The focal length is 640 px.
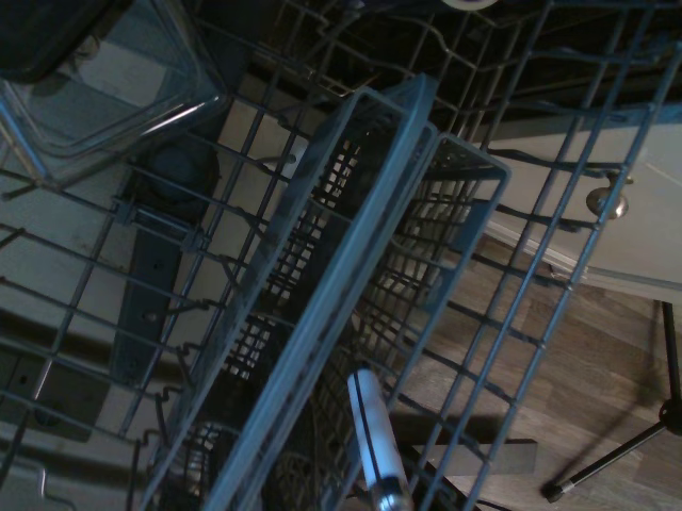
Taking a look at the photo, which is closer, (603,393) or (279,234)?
(279,234)

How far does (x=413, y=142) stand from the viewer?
217 mm

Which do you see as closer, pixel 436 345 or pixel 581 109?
pixel 581 109

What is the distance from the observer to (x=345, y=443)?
0.335m

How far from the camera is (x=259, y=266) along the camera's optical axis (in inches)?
12.98

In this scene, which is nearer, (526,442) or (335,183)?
(335,183)

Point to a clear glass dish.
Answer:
[101, 80]

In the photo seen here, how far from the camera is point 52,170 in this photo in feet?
0.994

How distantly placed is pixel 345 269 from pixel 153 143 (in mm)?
162

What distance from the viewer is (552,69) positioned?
0.415m

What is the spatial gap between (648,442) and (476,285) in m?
0.575

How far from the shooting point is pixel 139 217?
403 mm

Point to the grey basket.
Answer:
(352, 277)

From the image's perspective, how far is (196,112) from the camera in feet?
1.040

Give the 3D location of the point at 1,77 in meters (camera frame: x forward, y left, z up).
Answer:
(0.280, 0.151, 0.079)

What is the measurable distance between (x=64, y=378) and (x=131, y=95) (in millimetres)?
536

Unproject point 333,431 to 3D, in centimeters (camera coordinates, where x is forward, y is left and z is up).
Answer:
(34.4, 0.9, -9.3)

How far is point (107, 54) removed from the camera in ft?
0.969

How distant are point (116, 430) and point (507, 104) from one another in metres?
0.629
